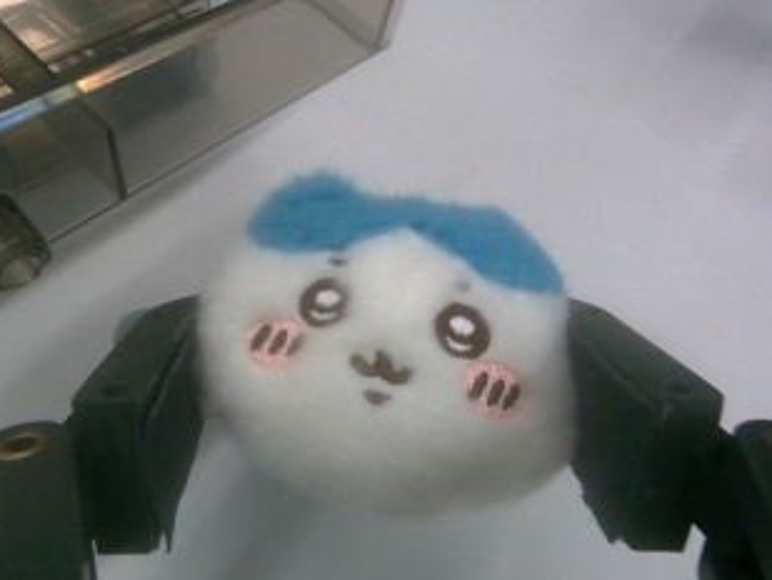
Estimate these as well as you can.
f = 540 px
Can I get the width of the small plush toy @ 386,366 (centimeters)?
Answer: Just about 5.8 centimeters.
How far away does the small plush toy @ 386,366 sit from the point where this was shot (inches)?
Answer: Estimated at 2.9 inches.
